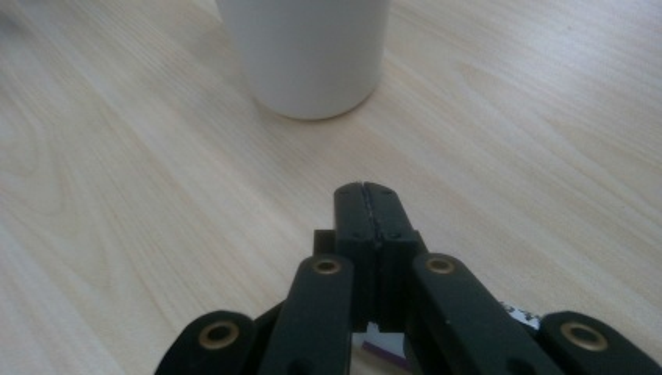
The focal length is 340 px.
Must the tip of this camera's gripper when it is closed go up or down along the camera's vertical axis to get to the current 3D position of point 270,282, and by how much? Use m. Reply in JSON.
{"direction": "down", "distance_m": 0.028}

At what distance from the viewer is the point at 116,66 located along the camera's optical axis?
0.621 feet

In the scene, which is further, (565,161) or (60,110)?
(60,110)

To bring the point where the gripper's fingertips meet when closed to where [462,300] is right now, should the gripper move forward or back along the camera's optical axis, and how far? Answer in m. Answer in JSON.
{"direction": "back", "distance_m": 0.051}

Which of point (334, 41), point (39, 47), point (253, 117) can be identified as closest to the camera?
point (334, 41)

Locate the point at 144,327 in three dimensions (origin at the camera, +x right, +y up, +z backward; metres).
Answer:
(-0.070, -0.052, -0.127)

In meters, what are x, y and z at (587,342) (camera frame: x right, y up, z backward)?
(0.042, -0.025, -0.055)

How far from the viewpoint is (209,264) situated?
0.14m

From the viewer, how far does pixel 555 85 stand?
172 millimetres

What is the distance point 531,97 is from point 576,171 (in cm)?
4.3

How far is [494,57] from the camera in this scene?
7.17 inches

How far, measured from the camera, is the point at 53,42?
20.1cm

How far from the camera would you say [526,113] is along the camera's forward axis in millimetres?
165

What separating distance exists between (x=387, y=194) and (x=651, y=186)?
0.421 feet

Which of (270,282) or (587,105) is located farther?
(587,105)

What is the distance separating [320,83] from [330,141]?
2.9 centimetres

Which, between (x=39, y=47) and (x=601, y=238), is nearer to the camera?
(x=601, y=238)

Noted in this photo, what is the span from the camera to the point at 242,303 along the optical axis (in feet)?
0.42

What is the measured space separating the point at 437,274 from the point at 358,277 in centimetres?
1.8

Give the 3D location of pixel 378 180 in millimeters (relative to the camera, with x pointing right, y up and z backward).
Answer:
(22, 4, -151)

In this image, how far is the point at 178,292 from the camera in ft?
0.43

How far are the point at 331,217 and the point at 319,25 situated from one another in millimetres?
74

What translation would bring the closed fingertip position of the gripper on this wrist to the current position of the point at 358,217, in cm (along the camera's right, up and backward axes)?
(-0.2, 0.1, 2.4)

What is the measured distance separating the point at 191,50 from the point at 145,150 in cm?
6.8

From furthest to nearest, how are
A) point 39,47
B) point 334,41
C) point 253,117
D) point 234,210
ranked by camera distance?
point 39,47
point 253,117
point 234,210
point 334,41

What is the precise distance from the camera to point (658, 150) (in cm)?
15.3

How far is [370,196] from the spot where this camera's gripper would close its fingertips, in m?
0.01
